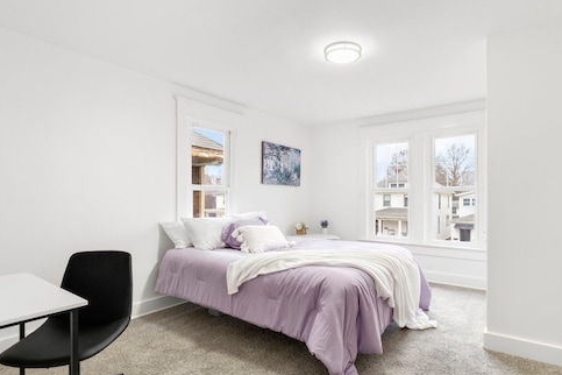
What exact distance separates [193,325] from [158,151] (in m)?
1.82

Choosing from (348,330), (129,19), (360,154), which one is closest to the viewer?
(348,330)

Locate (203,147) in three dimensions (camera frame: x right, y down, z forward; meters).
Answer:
(-0.93, -0.48, 4.25)

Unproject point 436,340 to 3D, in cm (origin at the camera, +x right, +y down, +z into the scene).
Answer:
(131, 128, 266)

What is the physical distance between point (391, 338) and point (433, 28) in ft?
8.25

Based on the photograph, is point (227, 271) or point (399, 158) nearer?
point (227, 271)

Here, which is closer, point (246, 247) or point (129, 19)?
point (129, 19)

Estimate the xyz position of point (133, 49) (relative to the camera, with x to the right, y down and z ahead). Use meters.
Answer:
(-1.26, -1.19, 3.10)

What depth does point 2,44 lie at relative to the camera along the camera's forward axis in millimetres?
2837

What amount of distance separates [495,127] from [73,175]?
3556mm

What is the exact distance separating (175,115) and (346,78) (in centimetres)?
192

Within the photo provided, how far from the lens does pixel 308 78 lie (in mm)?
3627

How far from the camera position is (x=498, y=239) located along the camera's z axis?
2463mm

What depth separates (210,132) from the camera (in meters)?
4.35

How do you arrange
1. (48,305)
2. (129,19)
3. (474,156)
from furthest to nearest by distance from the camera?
(474,156) > (129,19) > (48,305)

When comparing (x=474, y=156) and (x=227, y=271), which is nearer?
(x=227, y=271)

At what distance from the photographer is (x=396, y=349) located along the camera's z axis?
2524 millimetres

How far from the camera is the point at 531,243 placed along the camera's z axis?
7.62ft

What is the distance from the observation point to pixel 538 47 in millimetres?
2348

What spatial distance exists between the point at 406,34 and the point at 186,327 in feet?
10.4

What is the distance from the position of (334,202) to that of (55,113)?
150 inches

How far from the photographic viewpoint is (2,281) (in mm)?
2031

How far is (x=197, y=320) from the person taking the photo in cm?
334
